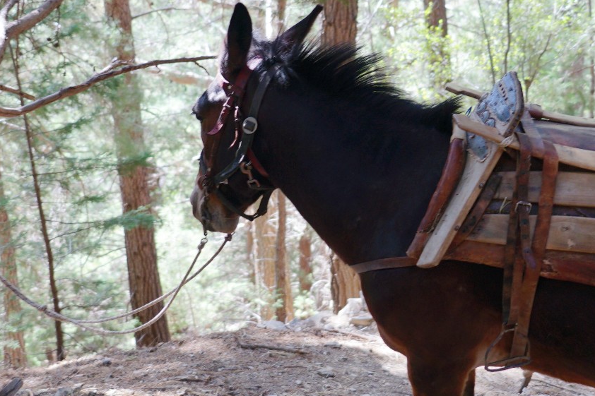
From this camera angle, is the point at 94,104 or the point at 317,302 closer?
the point at 94,104

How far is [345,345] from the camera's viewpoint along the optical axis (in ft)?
22.5

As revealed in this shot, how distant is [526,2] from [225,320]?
11773mm

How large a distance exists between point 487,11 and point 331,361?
8113mm

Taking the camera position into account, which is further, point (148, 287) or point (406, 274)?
point (148, 287)

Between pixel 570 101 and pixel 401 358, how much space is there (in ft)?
29.1

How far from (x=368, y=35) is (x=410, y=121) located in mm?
12789

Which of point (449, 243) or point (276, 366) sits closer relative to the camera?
point (449, 243)

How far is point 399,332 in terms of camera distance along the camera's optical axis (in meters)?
3.07

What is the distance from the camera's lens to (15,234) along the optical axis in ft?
43.7

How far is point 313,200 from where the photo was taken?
10.5 feet

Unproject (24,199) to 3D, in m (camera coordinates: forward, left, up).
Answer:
(12.47, 3.84, -0.03)

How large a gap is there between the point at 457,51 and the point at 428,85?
3.98 feet

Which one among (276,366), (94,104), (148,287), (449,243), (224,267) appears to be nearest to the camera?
(449,243)

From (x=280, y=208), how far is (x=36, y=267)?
16.4ft

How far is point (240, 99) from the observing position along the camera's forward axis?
326 centimetres

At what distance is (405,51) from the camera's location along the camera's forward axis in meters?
11.5

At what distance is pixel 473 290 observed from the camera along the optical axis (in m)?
3.01

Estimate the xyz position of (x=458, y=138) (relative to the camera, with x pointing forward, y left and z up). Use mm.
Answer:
(3071, -591, 216)

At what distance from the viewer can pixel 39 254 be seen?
12.8 m

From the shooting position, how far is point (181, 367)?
6.09 meters

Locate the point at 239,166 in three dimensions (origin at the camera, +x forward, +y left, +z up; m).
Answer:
(3.25, 0.21, 0.12)

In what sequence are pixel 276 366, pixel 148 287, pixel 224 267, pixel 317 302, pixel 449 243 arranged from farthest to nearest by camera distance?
pixel 224 267 > pixel 317 302 > pixel 148 287 > pixel 276 366 > pixel 449 243
